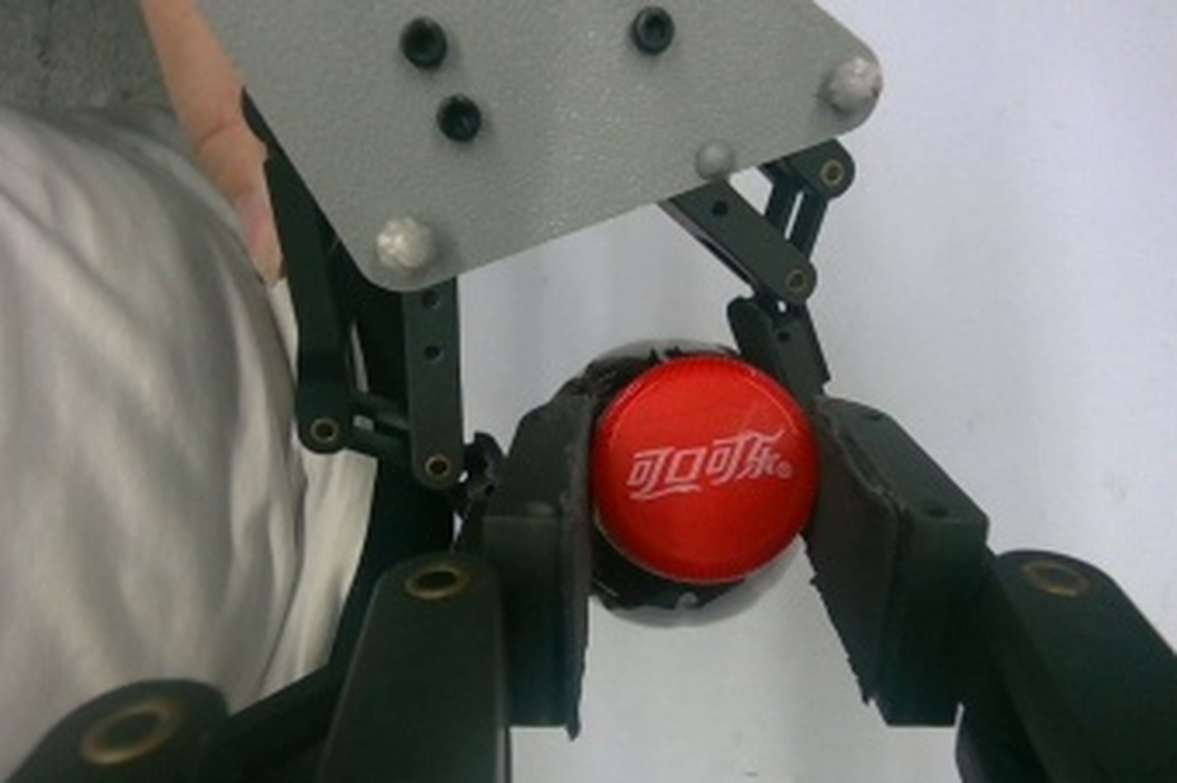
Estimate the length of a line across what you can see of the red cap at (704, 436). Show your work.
Real size ≈ 3.1 cm
Endpoints: (704, 355), (704, 583)
Apparent size = 583 - 355 = 228 px
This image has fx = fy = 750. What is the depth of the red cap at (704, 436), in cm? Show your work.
Depth = focal length · real size / apparent size = 750 · 3.1 / 228 = 10.2 cm
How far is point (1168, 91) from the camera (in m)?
0.330
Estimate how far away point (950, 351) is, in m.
0.319
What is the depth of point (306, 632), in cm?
32.4
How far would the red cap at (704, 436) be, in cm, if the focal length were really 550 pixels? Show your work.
Depth = focal length · real size / apparent size = 550 · 3.1 / 228 = 7.5 cm
